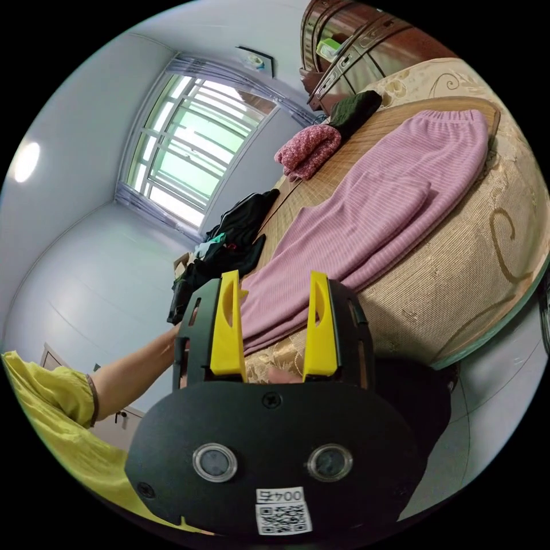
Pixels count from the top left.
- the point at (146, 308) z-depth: 145 centimeters.
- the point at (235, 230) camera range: 86 centimeters.
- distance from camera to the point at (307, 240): 27 centimeters.
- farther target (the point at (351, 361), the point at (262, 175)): The point at (262, 175).
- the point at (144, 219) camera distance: 196 centimeters.
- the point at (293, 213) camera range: 50 centimeters.
